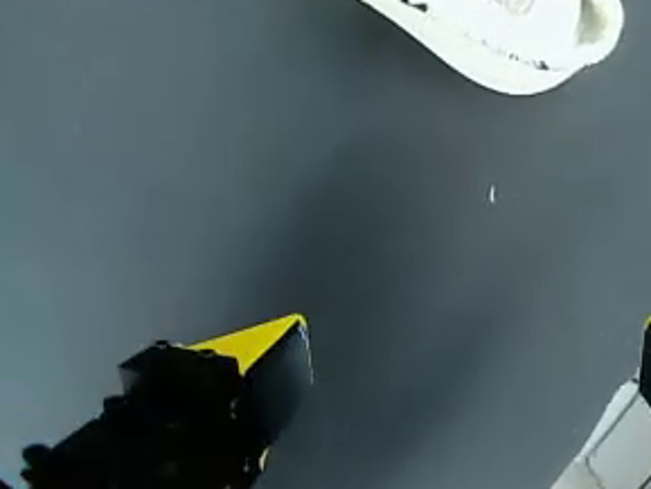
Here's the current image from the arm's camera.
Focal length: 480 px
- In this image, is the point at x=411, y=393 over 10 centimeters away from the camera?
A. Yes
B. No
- A. Yes
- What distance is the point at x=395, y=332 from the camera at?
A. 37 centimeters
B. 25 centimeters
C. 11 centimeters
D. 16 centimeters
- B. 25 centimeters
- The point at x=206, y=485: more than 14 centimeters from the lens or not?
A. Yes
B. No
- B. No
